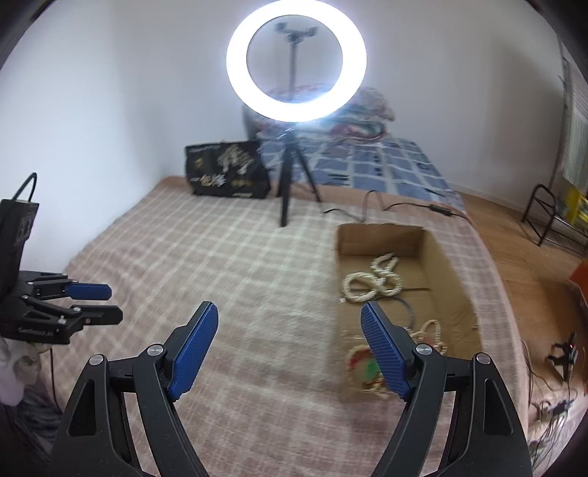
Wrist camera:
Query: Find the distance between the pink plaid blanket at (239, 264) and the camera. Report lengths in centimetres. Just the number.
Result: 38.0
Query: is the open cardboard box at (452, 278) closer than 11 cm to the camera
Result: no
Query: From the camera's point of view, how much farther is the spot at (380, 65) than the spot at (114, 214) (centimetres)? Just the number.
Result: 53.8
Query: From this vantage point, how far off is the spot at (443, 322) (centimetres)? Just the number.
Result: 25.6
